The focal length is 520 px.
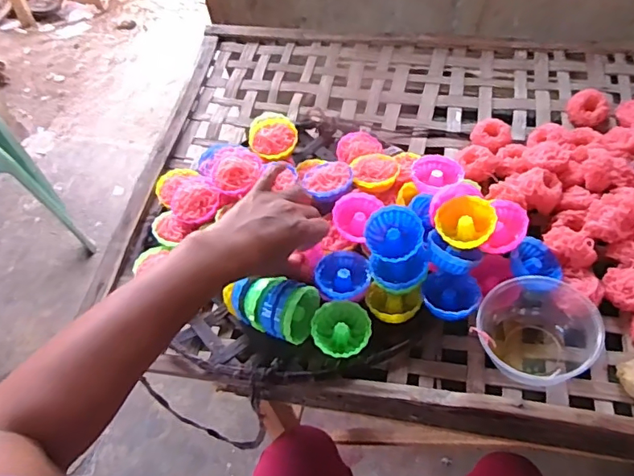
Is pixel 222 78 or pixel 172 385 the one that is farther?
pixel 172 385

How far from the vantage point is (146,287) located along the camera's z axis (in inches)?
16.68

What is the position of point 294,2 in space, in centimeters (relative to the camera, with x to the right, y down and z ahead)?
(-4.1, -45.8, 106.0)

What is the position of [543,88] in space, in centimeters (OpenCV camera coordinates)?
(33.2, -21.5, 75.4)

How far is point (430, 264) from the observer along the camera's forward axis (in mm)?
547

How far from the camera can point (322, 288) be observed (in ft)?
1.823

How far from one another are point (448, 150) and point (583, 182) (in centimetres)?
18.2

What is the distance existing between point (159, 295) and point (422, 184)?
0.329 metres

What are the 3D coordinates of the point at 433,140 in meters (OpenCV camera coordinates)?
(0.164, -0.133, 0.723)

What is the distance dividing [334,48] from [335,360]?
1.804ft

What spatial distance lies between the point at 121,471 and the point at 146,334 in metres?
0.878

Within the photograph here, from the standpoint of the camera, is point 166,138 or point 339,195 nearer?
point 339,195

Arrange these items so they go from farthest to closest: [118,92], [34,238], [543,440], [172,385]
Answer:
1. [118,92]
2. [34,238]
3. [172,385]
4. [543,440]

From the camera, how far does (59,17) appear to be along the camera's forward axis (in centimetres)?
239.6

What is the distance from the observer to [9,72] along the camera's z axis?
81.73 inches

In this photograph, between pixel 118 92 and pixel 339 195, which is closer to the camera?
pixel 339 195

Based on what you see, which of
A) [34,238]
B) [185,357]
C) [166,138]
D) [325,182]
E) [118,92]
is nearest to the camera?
[185,357]

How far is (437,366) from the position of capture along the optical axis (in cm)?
52.1

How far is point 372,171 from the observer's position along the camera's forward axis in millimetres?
633

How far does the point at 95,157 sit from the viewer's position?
1.771m

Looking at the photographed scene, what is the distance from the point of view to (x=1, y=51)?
2.173 m

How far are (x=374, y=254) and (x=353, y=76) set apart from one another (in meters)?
0.387

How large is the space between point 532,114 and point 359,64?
27.8 centimetres
